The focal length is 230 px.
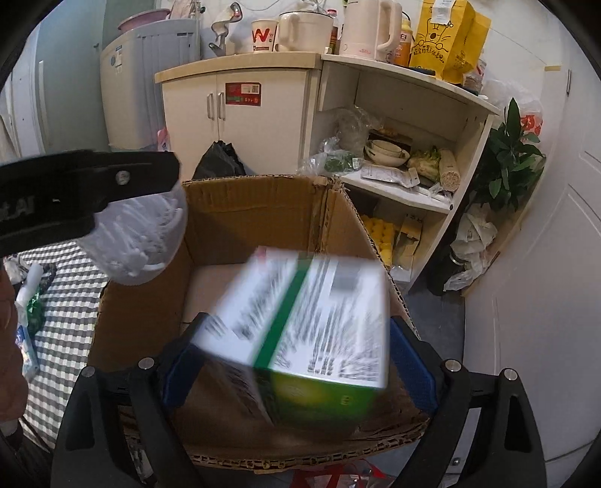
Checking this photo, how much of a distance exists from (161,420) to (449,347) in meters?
1.023

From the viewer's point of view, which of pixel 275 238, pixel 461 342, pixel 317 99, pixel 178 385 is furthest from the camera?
pixel 461 342

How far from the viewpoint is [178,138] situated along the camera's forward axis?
0.822 meters

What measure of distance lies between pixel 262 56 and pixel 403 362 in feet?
2.368

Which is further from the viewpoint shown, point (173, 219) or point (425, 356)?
point (173, 219)

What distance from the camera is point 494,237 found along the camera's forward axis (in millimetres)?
675

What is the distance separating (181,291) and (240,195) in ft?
0.512

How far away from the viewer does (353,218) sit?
23.1 cm

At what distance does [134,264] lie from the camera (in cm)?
8.9

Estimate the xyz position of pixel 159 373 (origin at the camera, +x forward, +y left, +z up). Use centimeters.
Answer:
(6.4, 5.0, -4.3)

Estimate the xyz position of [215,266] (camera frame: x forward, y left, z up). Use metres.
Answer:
(0.348, 0.133, -0.022)

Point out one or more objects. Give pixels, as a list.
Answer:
- medicine box (312,330)

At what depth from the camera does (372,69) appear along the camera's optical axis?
1.606 ft

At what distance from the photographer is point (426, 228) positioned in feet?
2.878

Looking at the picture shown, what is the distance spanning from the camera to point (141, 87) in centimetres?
64.3

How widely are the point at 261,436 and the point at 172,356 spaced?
0.189 metres

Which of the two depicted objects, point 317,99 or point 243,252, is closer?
point 243,252

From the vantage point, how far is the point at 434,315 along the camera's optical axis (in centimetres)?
85.8
